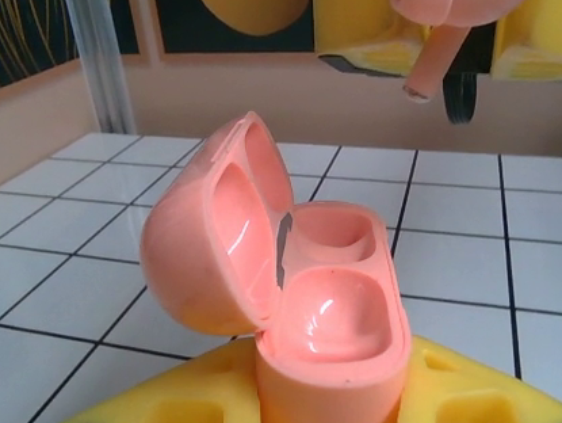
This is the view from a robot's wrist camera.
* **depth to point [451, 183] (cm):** 58.8
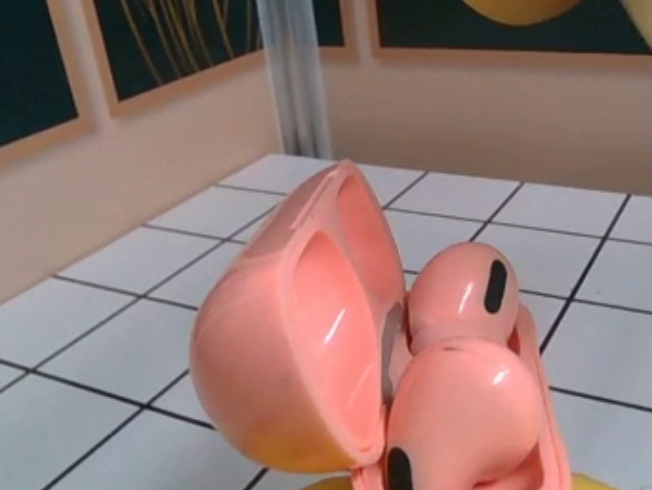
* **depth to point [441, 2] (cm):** 73.8
